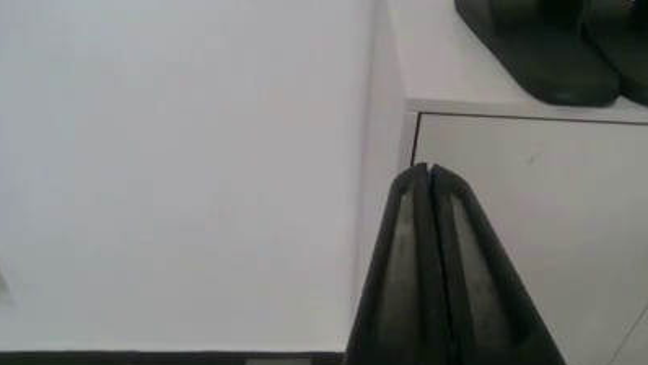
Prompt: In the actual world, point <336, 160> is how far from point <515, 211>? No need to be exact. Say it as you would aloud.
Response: thirteen inches

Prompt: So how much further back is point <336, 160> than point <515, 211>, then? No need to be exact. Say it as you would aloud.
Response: twelve inches

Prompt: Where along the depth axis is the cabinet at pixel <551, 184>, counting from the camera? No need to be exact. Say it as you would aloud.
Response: thirteen inches

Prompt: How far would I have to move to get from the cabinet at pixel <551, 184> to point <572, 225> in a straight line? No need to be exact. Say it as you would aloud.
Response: two inches

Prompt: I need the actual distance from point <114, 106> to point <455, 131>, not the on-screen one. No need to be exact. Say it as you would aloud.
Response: seventeen inches

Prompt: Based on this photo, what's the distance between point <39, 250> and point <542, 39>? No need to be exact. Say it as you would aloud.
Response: twenty-seven inches

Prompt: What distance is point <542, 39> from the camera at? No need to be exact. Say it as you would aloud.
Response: fourteen inches

